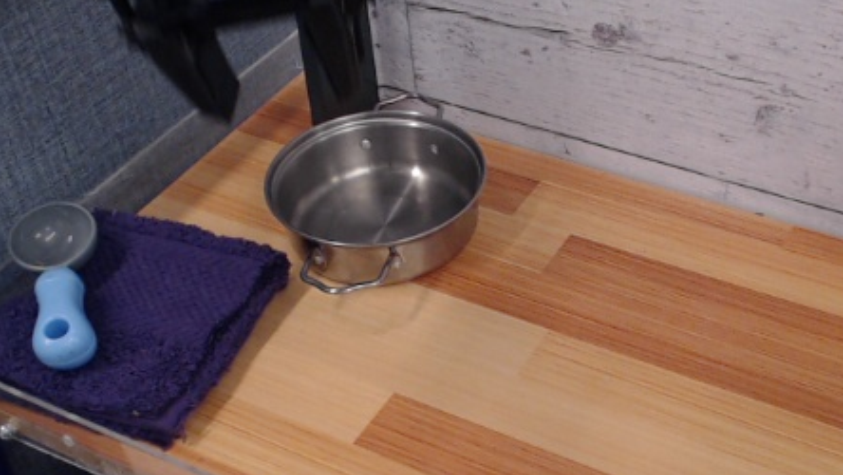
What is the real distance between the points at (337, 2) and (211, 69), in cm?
7.3
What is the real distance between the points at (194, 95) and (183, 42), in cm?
2.4
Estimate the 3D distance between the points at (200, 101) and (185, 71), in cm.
1.7
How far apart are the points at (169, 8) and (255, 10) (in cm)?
3.5
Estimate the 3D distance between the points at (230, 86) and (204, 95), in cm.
2.4
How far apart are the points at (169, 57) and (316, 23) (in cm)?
6.0
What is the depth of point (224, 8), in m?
0.43
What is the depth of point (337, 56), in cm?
44.3
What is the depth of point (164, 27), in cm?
43.5
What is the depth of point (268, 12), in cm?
43.7
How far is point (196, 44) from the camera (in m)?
0.45
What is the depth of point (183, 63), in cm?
44.4
